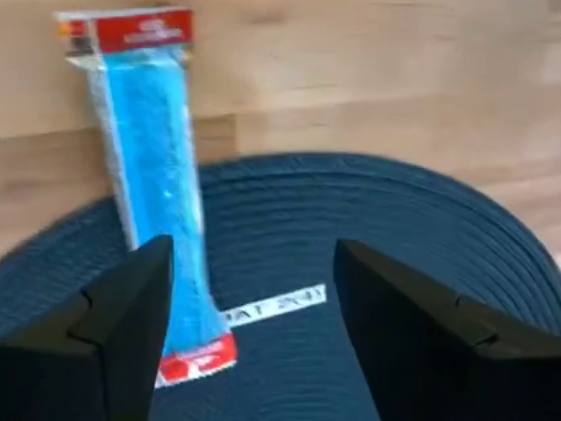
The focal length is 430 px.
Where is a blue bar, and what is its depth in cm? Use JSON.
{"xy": [151, 168], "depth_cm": 14.2}
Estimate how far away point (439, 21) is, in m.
0.171
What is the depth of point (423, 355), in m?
0.068
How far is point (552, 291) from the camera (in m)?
0.226
